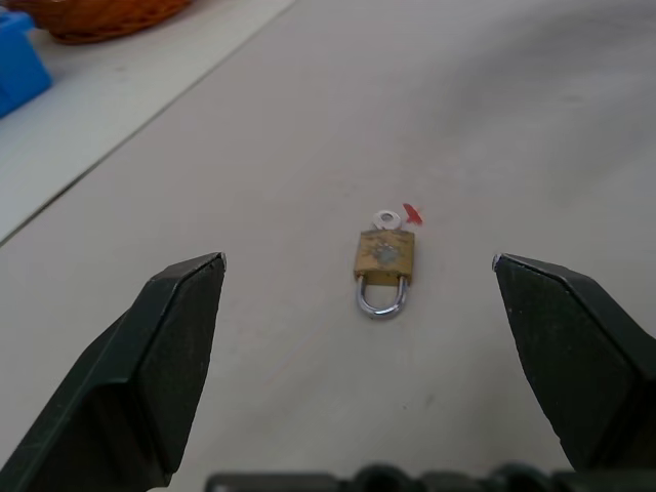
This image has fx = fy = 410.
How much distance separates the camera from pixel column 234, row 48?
Approximately 371 mm

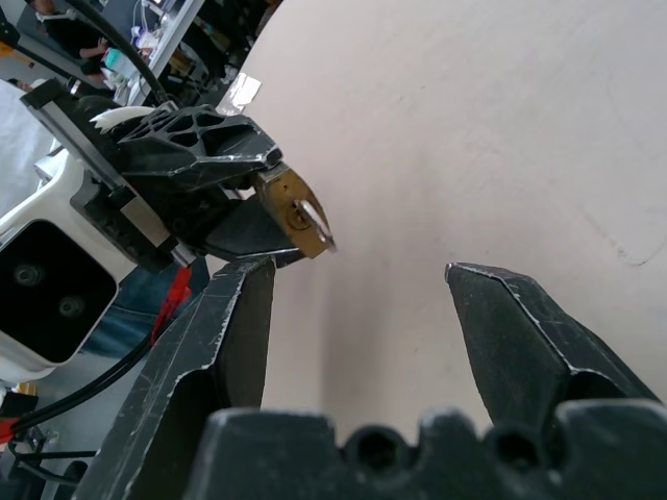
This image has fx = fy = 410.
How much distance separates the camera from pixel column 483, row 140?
Approximately 222 mm

